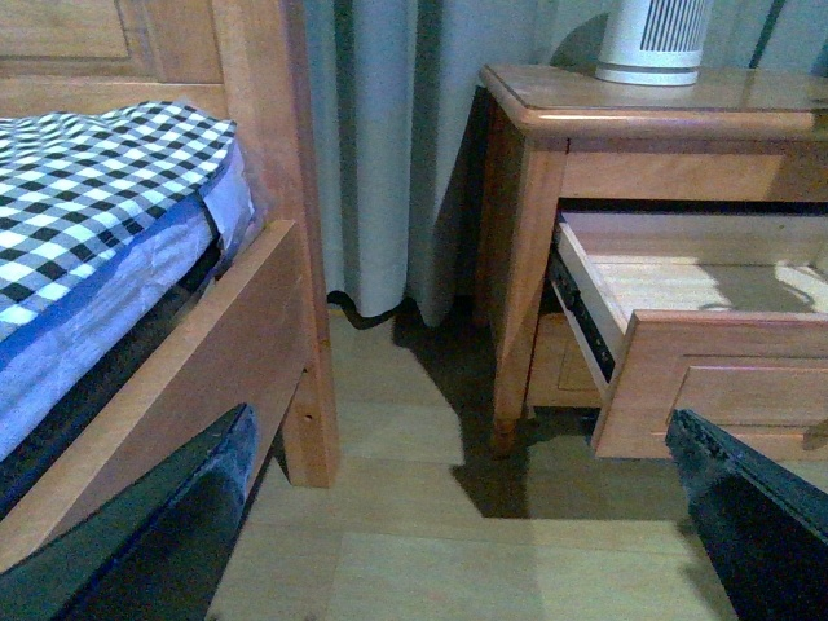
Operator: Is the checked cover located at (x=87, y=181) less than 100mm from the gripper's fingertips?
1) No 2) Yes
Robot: 1
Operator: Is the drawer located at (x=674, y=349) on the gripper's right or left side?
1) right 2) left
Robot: 1
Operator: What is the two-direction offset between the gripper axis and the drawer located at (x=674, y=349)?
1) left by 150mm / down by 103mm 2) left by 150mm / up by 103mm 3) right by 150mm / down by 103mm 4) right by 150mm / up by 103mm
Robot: 3
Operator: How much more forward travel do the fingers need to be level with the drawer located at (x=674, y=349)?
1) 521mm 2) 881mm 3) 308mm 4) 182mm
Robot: 4
